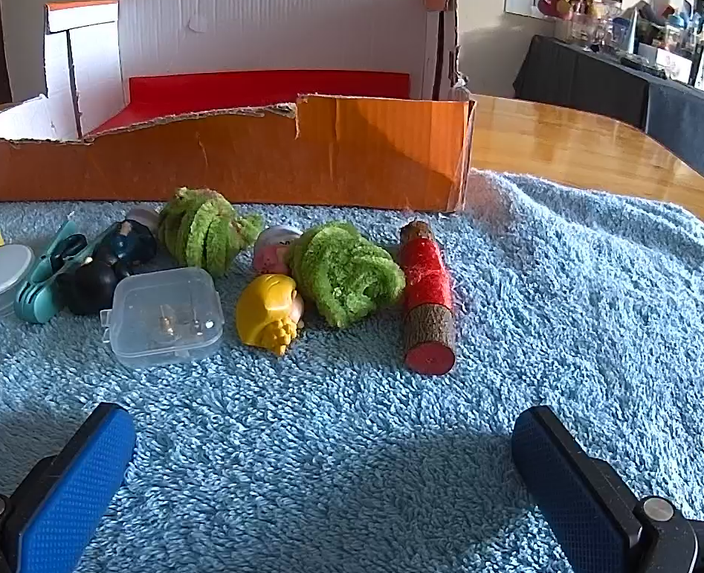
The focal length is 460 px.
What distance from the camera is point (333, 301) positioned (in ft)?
0.465

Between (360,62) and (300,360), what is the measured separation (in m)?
0.306

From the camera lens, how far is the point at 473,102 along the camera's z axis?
0.183m

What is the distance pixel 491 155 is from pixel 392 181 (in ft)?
0.466

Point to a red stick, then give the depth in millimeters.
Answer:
(429, 295), 142 millimeters

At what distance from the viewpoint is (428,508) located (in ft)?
0.319

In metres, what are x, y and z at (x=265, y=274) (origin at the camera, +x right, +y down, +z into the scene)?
(-0.026, -0.004, 0.139)

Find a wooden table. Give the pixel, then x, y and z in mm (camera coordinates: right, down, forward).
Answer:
(622, 153), at (250, -119, 356)

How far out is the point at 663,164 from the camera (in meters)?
0.356

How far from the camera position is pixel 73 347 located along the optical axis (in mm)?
131

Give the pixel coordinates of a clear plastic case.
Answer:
[166,315]

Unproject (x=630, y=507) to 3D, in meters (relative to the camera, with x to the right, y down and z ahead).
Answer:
(0.051, 0.039, 0.065)

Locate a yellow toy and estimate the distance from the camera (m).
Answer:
[268, 315], 0.130 m

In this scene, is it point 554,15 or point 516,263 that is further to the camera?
point 554,15

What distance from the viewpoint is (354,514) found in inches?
3.76

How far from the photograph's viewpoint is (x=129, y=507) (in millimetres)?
90

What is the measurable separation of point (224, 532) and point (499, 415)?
0.078 meters

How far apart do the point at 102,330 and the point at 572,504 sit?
0.146m

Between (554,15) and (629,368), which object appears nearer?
(629,368)

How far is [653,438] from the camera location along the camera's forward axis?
11.0cm

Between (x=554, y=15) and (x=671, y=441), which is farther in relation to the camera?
(x=554, y=15)
